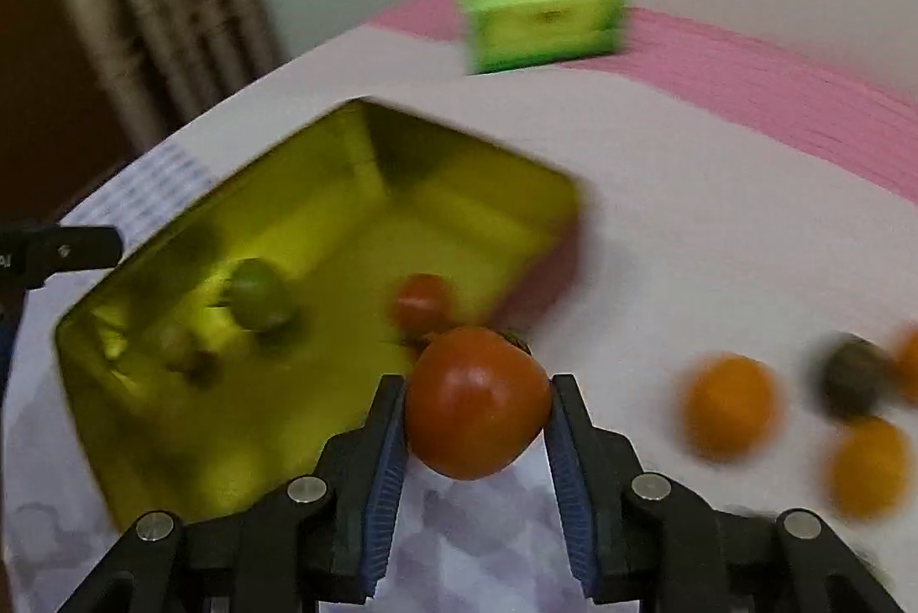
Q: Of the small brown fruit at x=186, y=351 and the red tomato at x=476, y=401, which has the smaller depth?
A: The red tomato
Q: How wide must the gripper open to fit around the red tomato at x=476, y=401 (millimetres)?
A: 30 millimetres
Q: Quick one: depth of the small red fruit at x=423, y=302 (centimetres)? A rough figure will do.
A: 21 centimetres
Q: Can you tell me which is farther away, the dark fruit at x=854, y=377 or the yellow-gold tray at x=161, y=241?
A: The yellow-gold tray
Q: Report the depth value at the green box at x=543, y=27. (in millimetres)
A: 376 millimetres
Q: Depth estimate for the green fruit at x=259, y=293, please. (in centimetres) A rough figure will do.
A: 23 centimetres
